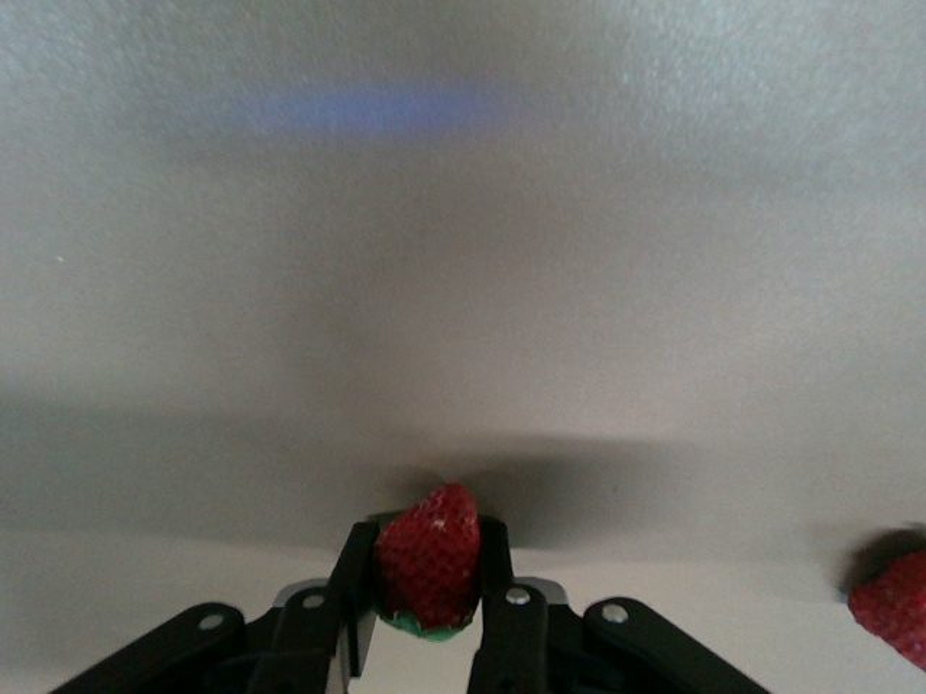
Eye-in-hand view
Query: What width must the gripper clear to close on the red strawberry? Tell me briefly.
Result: The red strawberry measures 2.6 centimeters across.
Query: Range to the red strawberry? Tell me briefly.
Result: The distance from the camera to the red strawberry is 13.2 centimeters.
